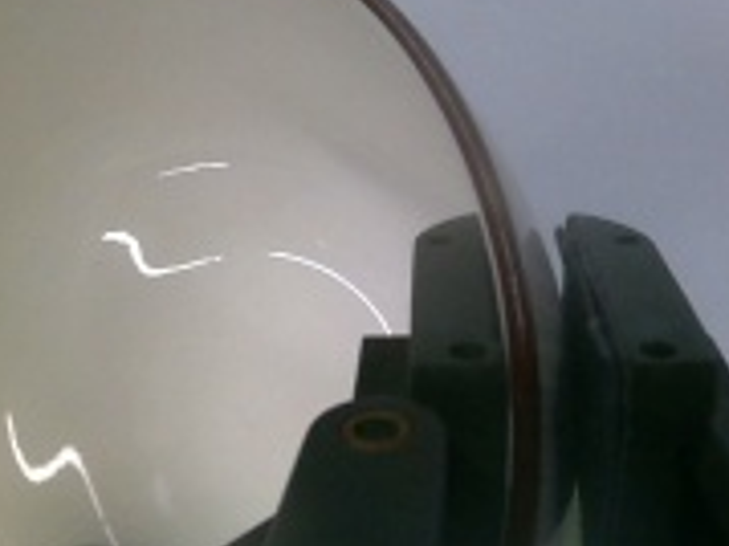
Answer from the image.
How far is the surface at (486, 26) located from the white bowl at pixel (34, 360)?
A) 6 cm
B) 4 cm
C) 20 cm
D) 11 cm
D
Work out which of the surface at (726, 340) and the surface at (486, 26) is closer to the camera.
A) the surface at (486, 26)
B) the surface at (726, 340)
B
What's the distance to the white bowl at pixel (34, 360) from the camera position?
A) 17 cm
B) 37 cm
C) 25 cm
A
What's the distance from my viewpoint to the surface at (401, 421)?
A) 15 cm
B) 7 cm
B
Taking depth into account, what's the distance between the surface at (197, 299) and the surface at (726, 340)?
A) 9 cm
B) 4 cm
A
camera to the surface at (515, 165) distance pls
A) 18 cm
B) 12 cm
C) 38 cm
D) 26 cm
A
